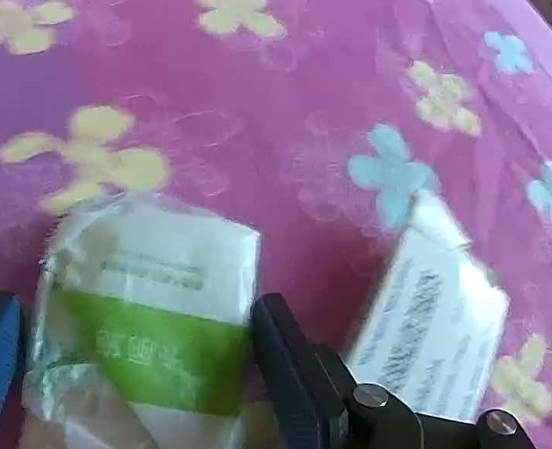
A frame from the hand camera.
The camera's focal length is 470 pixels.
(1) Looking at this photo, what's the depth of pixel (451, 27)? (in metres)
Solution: 0.228 metres
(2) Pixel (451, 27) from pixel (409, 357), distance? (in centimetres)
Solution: 18.4 centimetres
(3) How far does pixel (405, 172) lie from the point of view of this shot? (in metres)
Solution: 0.172 metres
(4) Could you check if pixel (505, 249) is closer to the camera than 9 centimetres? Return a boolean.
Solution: False
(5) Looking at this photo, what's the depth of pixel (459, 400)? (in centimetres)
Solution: 12.1 centimetres
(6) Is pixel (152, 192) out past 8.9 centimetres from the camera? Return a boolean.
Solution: True
